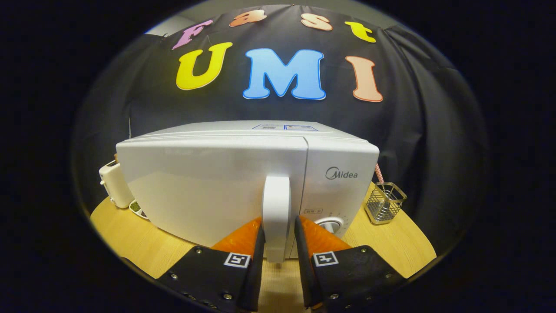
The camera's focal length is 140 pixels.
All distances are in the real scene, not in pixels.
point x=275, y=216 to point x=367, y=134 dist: 605 millimetres
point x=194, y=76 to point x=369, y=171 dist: 776 millimetres
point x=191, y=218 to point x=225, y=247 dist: 109 millimetres
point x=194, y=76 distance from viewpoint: 462 millimetres
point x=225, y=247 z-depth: 79 millimetres
